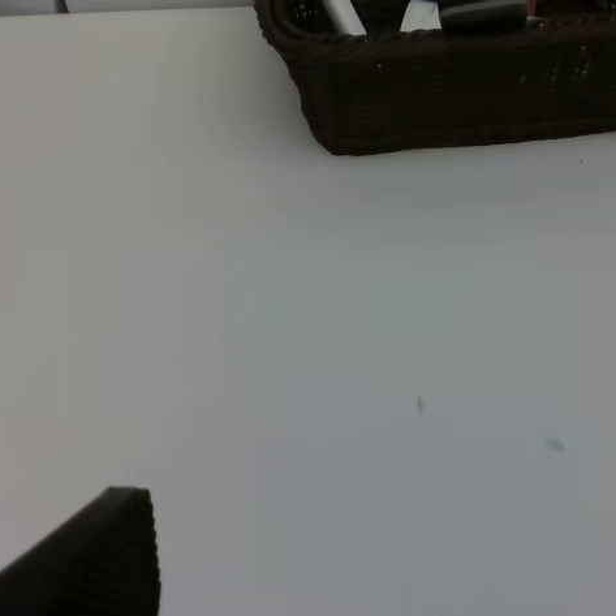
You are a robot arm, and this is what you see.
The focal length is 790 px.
The dark basket at (499, 99): lateral and vertical shift needed to align the TCP? I need it in millimeters. Roughly is fine.
Answer: right by 71 mm, up by 10 mm
Determine the axial distance between the fingertips and the dark basket at (499, 99). I need it in millimeters. Roughly is fine.
Answer: 378 mm
